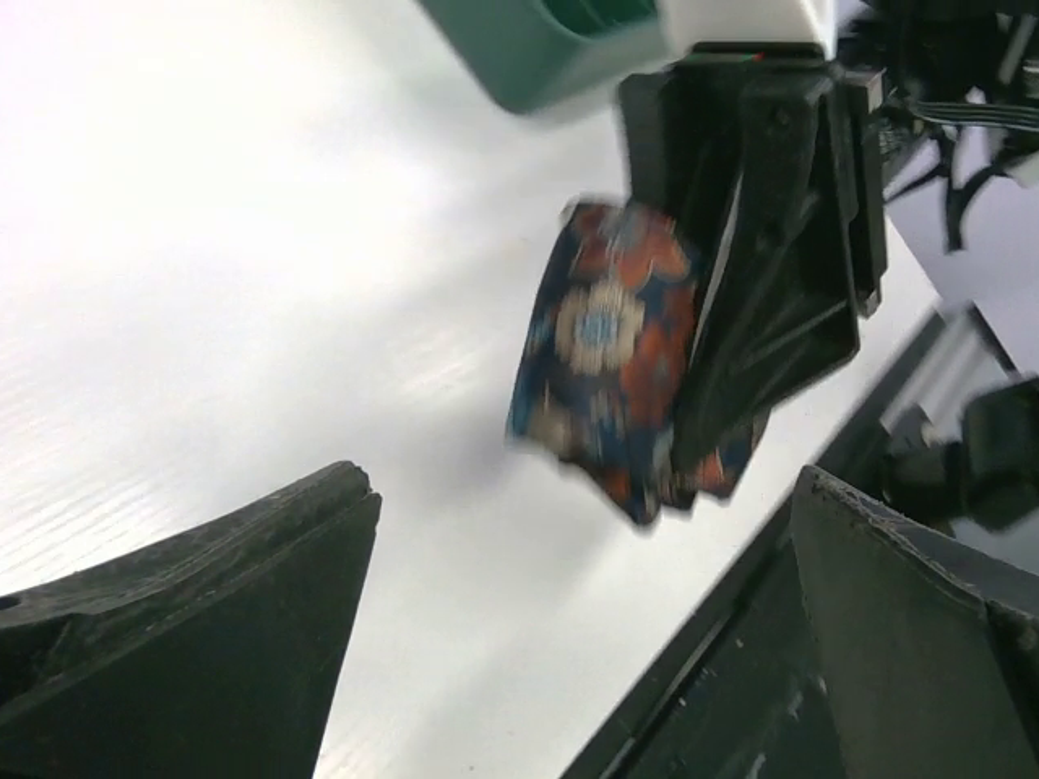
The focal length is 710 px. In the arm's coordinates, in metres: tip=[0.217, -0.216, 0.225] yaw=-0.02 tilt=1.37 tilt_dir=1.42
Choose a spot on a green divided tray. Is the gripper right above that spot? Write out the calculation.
Green divided tray: at (543, 49)
Going straight down, the gripper lands at: (332, 606)
Offset right in the picture ≈ 0.051 m
Offset up in the picture ≈ 0.318 m
Picture right, in the arm's axes = (cos(yaw), sin(yaw)) = (cos(-0.02), sin(-0.02)) = (1.000, -0.020)
Picture up, in the arm's axes = (-sin(yaw), cos(yaw)) = (0.020, 1.000)
Move = offset right * picture right + offset up * picture up = 0.051 * (1.000, -0.020) + 0.318 * (0.020, 1.000) = (0.057, 0.317) m
Target = tip + move = (0.217, -0.216) + (0.057, 0.317) = (0.274, 0.101) m
Distance to move = sqrt(0.057^2 + 0.317^2) = 0.322 m
Lined up (within 0.02 m)? 0.322 >= 0.02, so no
